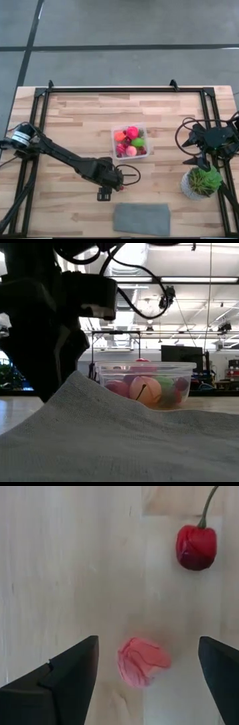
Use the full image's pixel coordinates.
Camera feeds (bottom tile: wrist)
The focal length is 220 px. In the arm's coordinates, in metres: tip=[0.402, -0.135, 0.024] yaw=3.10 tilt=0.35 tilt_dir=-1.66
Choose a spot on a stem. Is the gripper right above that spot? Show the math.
Stem: at (202, 523)
Going straight down, the gripper lands at: (149, 644)
Offset right in the image: about 0.029 m
Offset up in the image: about 0.064 m
Image right, in the arm's axes = (cos(yaw), sin(yaw)) = (cos(3.10), sin(3.10)) = (-0.999, 0.042)
Image up, in the arm's axes = (-sin(yaw), cos(yaw)) = (-0.042, -0.999)
Move = offset right * image right + offset up * image up = 0.029 * (-0.999, 0.042) + 0.064 * (-0.042, -0.999) = (-0.032, -0.063) m
New position = tip + move = (0.402, -0.135) + (-0.032, -0.063) = (0.370, -0.198) m
Length of the move = sqrt((-0.032)^2 + (-0.063)^2) = 0.071 m
Lined up (within 0.02 m)? 0.071 >= 0.02, so no
